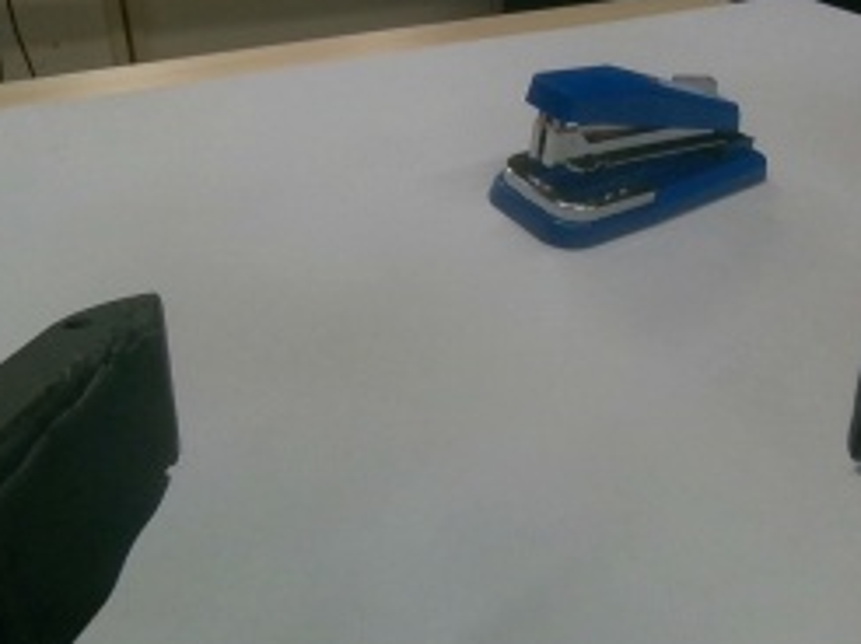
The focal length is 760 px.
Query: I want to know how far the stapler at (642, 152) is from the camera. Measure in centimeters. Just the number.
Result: 32.1
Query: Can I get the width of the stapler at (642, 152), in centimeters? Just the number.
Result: 6.8
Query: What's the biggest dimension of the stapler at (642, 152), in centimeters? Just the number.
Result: 11.3
